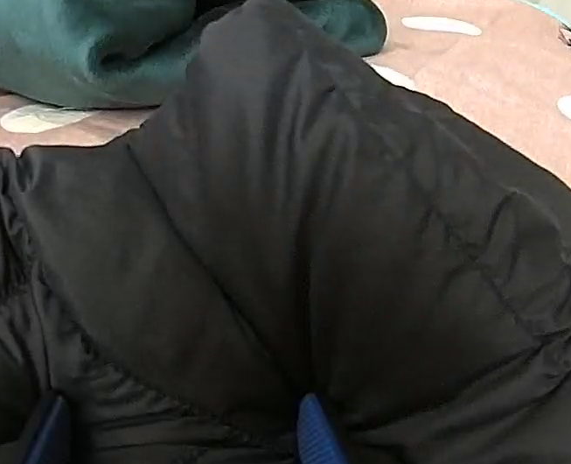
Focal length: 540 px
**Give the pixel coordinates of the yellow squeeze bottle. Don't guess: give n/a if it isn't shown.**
n/a

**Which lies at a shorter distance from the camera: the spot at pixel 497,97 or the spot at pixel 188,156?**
spot at pixel 188,156

